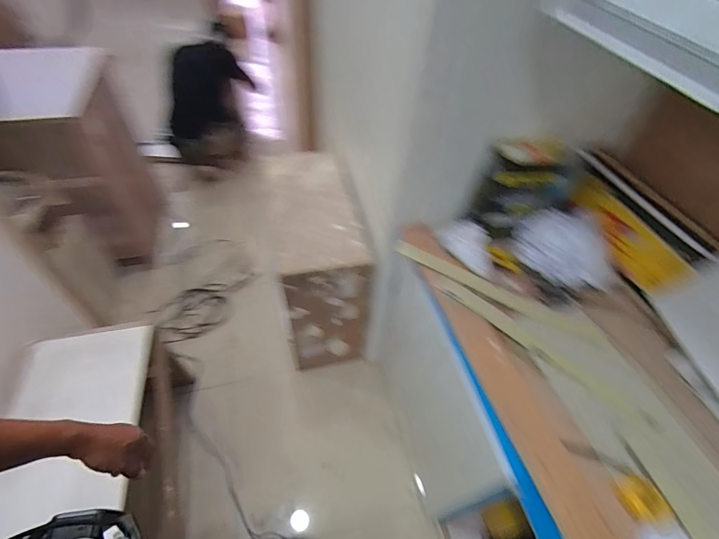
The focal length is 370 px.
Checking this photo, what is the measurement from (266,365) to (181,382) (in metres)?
0.344

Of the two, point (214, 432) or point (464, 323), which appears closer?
point (464, 323)

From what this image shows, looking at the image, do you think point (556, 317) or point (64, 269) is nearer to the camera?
point (556, 317)

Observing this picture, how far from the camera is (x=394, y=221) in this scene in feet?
3.301

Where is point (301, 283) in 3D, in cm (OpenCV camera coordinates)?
(-18.1, 4.4, 113.8)

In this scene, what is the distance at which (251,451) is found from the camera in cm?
143.3

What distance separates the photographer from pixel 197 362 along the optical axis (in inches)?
62.38

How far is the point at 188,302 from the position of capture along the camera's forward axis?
1763 mm

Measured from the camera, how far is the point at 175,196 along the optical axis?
2.317 meters

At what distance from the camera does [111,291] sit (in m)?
1.680

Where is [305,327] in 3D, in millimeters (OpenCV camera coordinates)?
(-197, 211, 1329)

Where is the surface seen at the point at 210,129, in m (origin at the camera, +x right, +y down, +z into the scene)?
(-0.891, -0.840, 2.193)

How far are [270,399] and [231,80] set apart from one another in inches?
69.32

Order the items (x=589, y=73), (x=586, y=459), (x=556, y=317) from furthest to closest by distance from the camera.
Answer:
(x=556, y=317) → (x=589, y=73) → (x=586, y=459)

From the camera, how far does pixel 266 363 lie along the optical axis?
162.5 centimetres

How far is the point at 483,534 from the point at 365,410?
1.881 feet

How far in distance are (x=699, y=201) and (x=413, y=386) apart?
3.506ft

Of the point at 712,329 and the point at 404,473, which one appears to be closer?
the point at 712,329

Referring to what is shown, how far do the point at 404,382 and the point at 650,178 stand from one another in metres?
1.062

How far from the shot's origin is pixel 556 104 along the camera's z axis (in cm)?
78.9

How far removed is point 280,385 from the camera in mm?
1584

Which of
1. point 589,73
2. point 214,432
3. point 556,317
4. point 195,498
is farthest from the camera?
point 214,432

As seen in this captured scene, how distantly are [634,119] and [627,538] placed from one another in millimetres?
846
